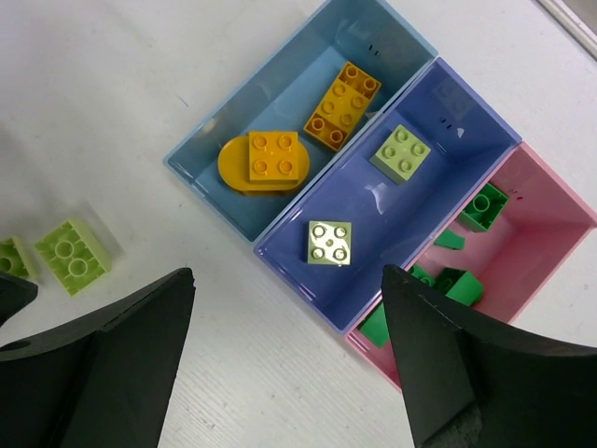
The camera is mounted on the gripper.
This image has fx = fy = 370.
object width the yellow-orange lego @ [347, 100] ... 3.2 cm
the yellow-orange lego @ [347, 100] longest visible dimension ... 6.2 cm
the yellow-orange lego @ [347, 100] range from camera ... 27.5 cm
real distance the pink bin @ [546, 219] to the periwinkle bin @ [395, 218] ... 10.7 cm
